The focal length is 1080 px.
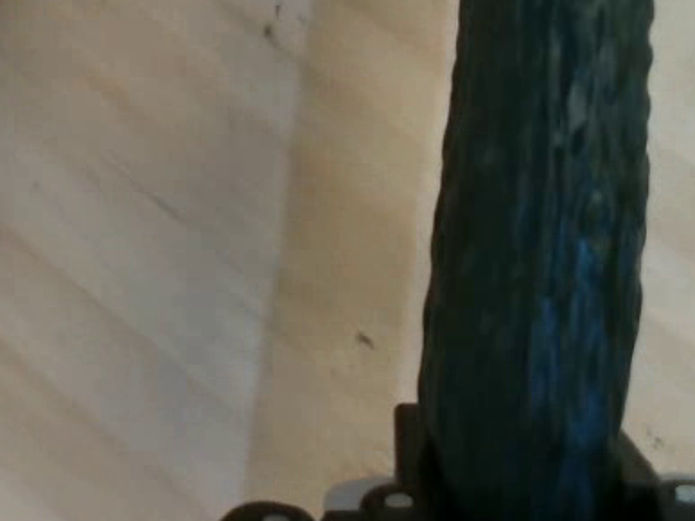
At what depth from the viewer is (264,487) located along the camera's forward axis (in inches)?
10.89

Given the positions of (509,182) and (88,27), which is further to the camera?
(88,27)

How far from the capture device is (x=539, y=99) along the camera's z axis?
14.4 cm

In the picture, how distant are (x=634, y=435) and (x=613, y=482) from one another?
15.2 centimetres

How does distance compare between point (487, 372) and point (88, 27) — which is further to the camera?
point (88, 27)

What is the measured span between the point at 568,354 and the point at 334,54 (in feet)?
0.63

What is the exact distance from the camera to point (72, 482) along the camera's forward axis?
27.1 cm

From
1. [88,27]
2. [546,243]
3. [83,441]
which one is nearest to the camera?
[546,243]

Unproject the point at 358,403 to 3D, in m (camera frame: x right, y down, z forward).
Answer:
(0.003, 0.038, 0.286)

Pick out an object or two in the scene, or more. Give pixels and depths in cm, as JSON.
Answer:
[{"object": "board", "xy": [88, 261], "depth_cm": 28.9}, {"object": "cucumber", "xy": [545, 207], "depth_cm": 14.2}]

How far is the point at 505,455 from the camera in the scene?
142 millimetres

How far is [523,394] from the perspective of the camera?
5.57 inches

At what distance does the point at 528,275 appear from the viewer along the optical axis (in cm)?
14.2

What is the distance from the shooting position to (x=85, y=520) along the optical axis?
0.27m

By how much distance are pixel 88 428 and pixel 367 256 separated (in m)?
0.09

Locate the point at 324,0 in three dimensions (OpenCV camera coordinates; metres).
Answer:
(-0.007, -0.076, 0.321)

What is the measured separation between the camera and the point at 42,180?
0.965 ft
